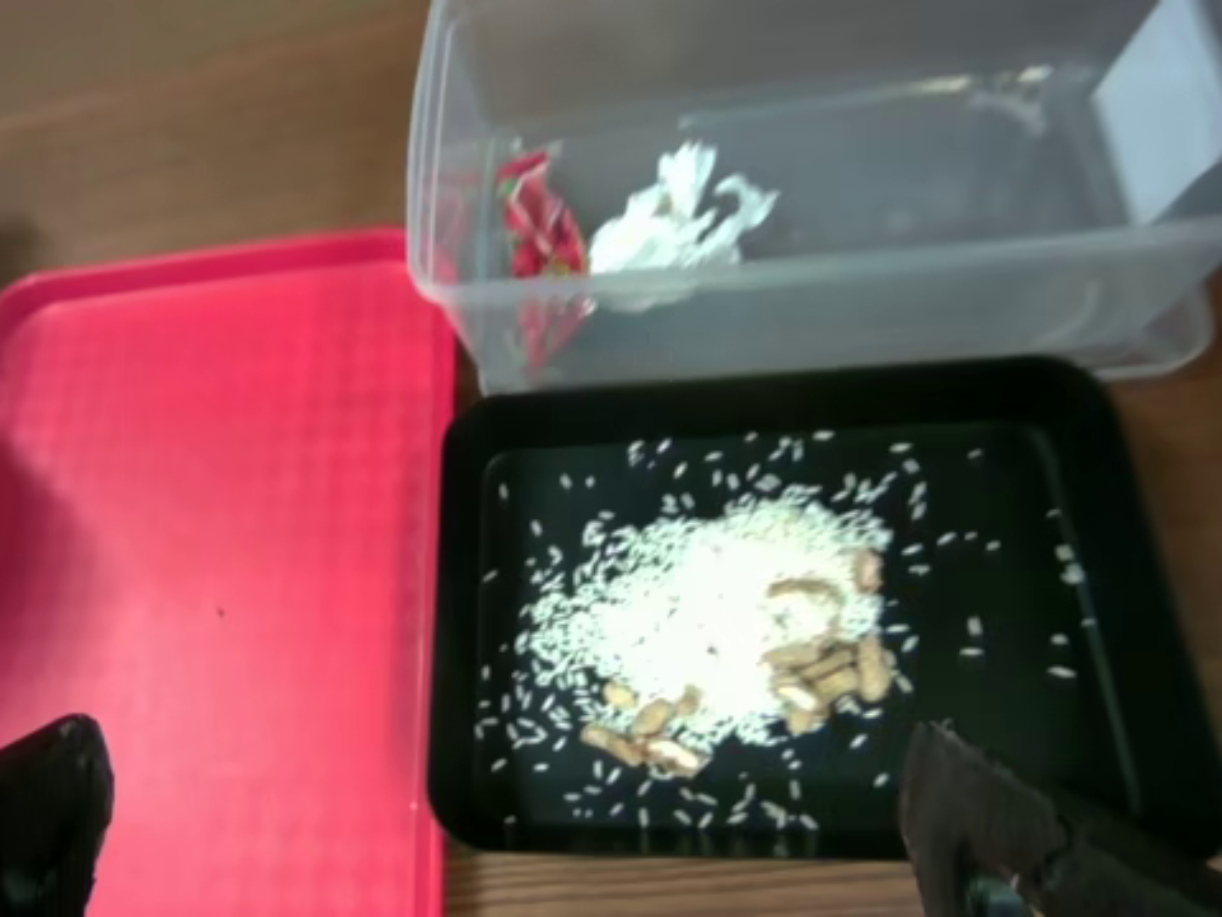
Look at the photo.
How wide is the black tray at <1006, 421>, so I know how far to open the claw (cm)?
19.1

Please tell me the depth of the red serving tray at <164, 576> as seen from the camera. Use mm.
410

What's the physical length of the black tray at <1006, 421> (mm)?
271

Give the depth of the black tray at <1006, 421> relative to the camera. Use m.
0.358

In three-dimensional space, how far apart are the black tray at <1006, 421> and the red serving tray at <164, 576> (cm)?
39.9

